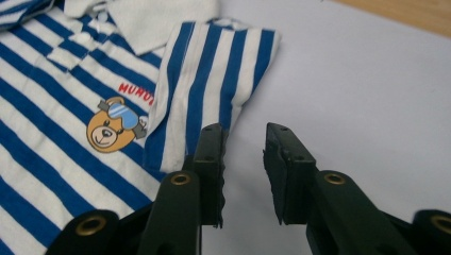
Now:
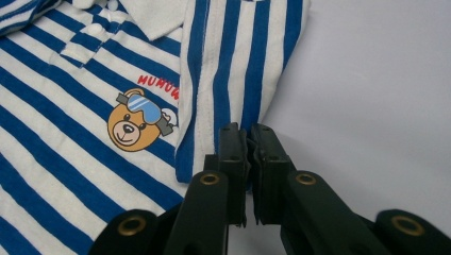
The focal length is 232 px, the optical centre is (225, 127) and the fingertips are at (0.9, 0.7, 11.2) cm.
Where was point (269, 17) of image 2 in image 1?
[244, 45]
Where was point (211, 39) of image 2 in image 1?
[191, 55]
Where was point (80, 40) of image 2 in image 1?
[68, 47]
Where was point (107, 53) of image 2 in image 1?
[93, 62]
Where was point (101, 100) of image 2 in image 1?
[83, 105]
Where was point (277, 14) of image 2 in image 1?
[251, 44]
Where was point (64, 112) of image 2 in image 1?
[45, 113]
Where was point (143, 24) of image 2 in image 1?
[130, 39]
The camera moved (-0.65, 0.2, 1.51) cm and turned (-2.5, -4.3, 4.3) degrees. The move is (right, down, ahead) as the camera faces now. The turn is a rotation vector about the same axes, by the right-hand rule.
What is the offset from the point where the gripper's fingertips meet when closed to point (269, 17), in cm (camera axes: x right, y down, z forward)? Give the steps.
Same point in image 1: (244, 45)
Lens distortion: small
Without the rotation = (244, 45) rotated by (2.5, 4.3, -4.3) degrees = (255, 31)
Disparity in x = 255 - 269 = -14 px
Pixels from centre = 255 - 225 = 30 px
Depth = (focal length * move right - pixels from centre * move ahead) / disparity = (232 * (-0.65) - 30 * 1.51) / (-14) = (-150.8 - 45.3) / (-14) = -196.1 / (-14) = 14.0 cm
Right of the camera = (x - centre x) * depth / focal length = (269 - 225) * 14.0 / 232 = 2.7 cm
Down from the camera = (y - centre y) * depth / focal length = (17 - 127) * 14.0 / 232 = -6.6 cm
From the fingertips = (right, down, depth) - fingertips = (2.7, -6.6, 14.0) - (0.9, 0.7, 11.2) = (1.8, -7.3, 2.8) cm
If I closed now, would that point be between the fingertips? no
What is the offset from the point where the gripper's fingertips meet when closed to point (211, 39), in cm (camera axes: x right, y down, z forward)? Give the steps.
Same point in image 1: (191, 55)
Lens distortion: small
Without the rotation = (191, 55) rotated by (2.5, 4.3, -4.3) degrees = (203, 47)
Disparity in x = 203 - 211 = -8 px, too small to triangulate
Depth: about 12.6 cm
Right of the camera = (x - centre x) * depth / focal length = (211 - 225) * 12.6 / 232 = -0.8 cm
Down from the camera = (y - centre y) * depth / focal length = (39 - 127) * 12.6 / 232 = -4.8 cm
From the fingertips = (right, down, depth) - fingertips = (-0.8, -4.8, 12.6) - (0.9, 0.7, 11.2) = (-1.7, -5.5, 1.4) cm
If I closed now, would that point be between the fingertips? no
